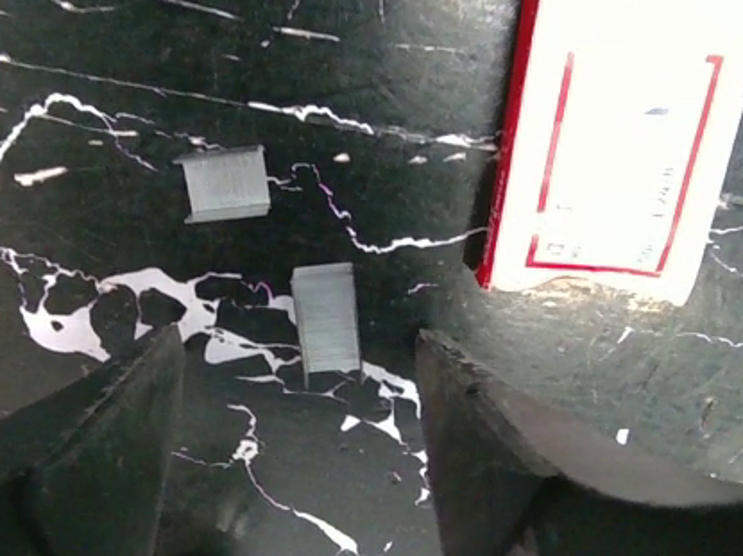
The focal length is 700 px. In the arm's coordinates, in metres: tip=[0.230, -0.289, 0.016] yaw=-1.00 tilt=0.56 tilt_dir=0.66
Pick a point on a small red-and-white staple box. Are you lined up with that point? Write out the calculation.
Small red-and-white staple box: at (634, 109)
Spot straight below the gripper: (297, 337)
Error right in the image: about 0.060 m
Error up in the image: about 0.052 m
Image right, in the arm's axes = (cos(yaw), sin(yaw)) = (cos(-1.00), sin(-1.00)) = (0.540, -0.841)
Image up, in the arm's axes = (-sin(yaw), cos(yaw)) = (0.841, 0.540)
Move = error right * image right + error up * image up = 0.060 * (0.540, -0.841) + 0.052 * (0.841, 0.540) = (0.076, -0.022) m
Goal = tip + move = (0.230, -0.289) + (0.076, -0.022) = (0.306, -0.311) m
Distance to move = sqrt(0.076^2 + (-0.022)^2) = 0.079 m
Lined up (within 0.02 m)? 0.079 >= 0.02, so no
